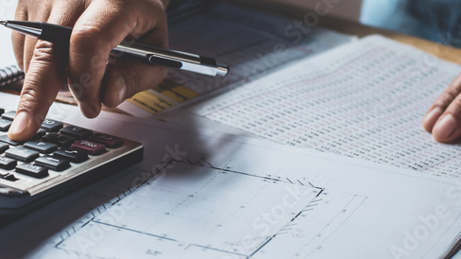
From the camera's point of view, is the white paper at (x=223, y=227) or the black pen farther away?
The black pen
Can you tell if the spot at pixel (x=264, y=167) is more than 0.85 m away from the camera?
No
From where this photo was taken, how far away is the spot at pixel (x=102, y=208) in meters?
About 0.605 m
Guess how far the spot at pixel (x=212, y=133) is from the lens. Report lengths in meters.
About 0.682 m
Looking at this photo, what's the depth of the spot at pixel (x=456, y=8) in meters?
About 0.950 m
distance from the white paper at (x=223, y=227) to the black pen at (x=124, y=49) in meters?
About 0.146 m
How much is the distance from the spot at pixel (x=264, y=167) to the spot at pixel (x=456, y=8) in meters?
About 0.357 m
